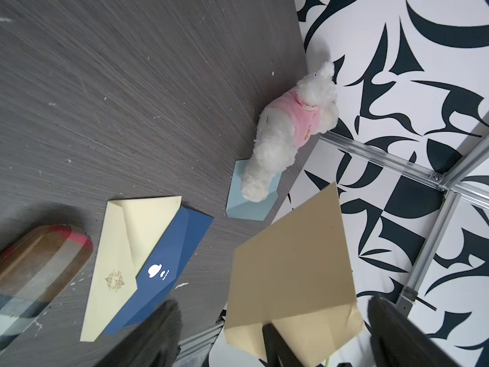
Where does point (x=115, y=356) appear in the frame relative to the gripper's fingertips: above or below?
below
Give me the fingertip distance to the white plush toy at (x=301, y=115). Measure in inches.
14.2 inches
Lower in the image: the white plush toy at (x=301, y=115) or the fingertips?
the fingertips
